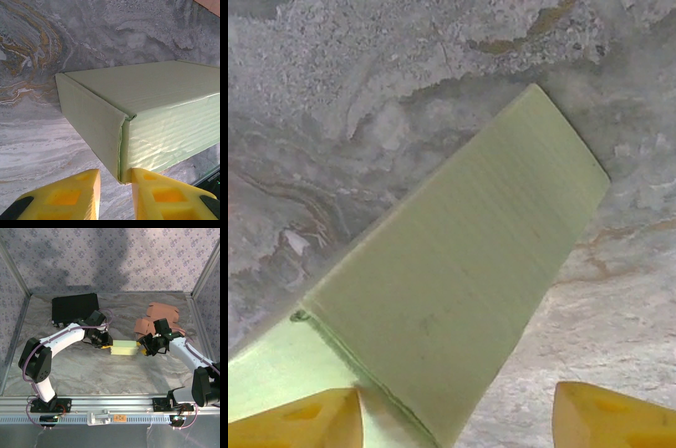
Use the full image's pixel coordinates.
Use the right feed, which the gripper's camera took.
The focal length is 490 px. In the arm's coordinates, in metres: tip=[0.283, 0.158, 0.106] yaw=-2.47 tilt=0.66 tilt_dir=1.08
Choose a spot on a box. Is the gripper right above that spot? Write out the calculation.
Box: at (451, 285)
Spot straight below the gripper: (462, 402)
Error right in the image ≈ -0.015 m
Error up in the image ≈ 0.010 m
Image right, in the arm's axes = (cos(yaw), sin(yaw)) = (cos(-2.47), sin(-2.47)) = (-0.783, -0.622)
Image up, in the arm's axes = (-sin(yaw), cos(yaw)) = (0.622, -0.783)
Move = error right × image right + error up × image up = -0.015 × (-0.783, -0.622) + 0.010 × (0.622, -0.783) = (0.018, 0.001) m
Target = tip + move = (0.283, 0.158) + (0.018, 0.001) = (0.301, 0.159) m
Distance to move = √(0.018² + 0.001²) = 0.018 m
Lined up (within 0.02 m)? 0.018 < 0.02, so yes
